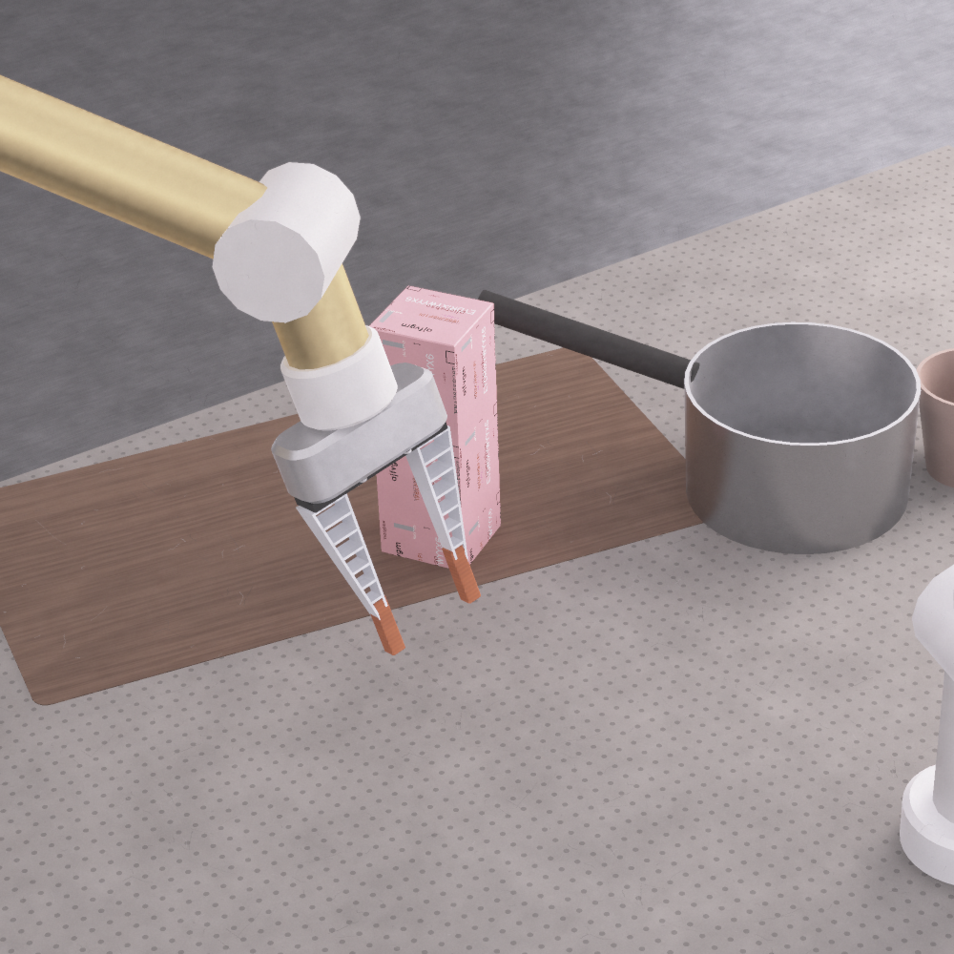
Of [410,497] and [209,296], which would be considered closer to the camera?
[410,497]

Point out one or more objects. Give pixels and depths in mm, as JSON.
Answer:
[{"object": "pot", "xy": [776, 404], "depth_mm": 1875}]

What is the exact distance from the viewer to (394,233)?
3.483 metres

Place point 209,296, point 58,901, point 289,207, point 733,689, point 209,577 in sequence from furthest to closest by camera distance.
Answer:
1. point 209,296
2. point 209,577
3. point 733,689
4. point 58,901
5. point 289,207

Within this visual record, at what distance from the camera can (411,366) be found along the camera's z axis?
146.5 centimetres

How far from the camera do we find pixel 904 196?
2209 millimetres

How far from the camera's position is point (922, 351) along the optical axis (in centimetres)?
198.4

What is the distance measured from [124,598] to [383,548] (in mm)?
189

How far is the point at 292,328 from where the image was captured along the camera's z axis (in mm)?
1396

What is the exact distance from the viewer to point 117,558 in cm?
177.8

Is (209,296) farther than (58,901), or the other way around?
(209,296)

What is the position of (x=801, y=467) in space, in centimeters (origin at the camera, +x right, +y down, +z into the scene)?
(22.7, -0.6, 171.2)

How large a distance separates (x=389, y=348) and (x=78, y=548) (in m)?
0.297

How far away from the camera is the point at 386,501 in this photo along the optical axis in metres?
1.745

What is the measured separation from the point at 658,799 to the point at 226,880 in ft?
0.904

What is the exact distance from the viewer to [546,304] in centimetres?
206.7

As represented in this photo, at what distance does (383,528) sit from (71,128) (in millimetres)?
480

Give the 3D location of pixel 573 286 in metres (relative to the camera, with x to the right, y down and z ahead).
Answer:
(0.083, -0.163, 2.091)
